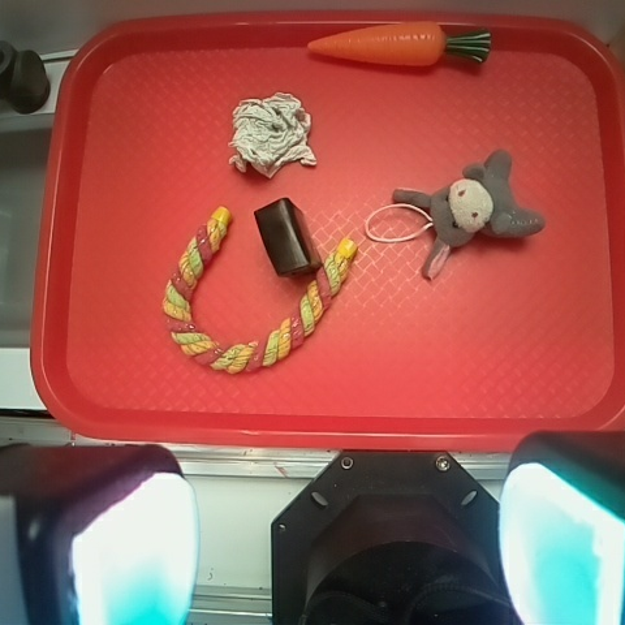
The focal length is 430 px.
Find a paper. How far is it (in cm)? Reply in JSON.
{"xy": [272, 132], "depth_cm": 28.0}
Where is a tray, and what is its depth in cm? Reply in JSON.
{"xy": [509, 378], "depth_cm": 28.2}
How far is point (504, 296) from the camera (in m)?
0.287
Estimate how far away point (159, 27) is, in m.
0.304
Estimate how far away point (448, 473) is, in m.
0.266
